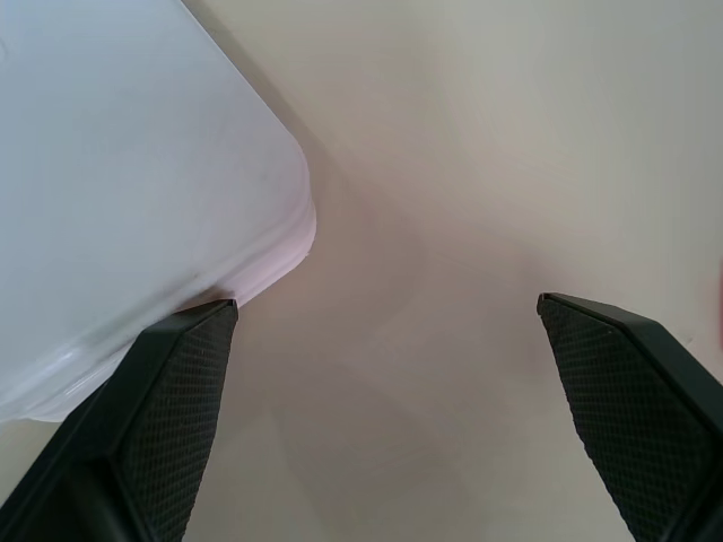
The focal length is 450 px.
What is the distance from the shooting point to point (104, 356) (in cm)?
8.1

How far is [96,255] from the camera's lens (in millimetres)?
84

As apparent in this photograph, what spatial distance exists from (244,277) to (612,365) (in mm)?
70

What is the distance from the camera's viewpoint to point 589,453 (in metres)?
0.08

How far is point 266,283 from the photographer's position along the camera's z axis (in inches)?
3.97

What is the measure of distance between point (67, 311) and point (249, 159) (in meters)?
0.04

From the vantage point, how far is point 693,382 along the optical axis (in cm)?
6.1

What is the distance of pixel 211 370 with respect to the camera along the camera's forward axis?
0.275ft

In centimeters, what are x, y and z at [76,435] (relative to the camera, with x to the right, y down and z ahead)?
(-3.5, 2.1, 5.6)

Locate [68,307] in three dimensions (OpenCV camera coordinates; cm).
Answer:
(-5.2, 0.7, 8.0)

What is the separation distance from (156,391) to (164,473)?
13 millimetres

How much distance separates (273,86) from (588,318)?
0.10 m

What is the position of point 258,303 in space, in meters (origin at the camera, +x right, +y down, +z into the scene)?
(-0.024, 0.008, 0.110)

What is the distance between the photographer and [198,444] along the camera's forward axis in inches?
3.02

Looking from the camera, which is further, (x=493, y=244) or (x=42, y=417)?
(x=493, y=244)

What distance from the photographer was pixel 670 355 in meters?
0.07

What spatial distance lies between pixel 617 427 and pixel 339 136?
94 mm

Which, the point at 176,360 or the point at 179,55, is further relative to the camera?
the point at 179,55

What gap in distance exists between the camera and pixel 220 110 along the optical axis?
0.317 ft

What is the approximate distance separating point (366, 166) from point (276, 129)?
34 millimetres

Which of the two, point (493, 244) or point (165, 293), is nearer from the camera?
point (165, 293)
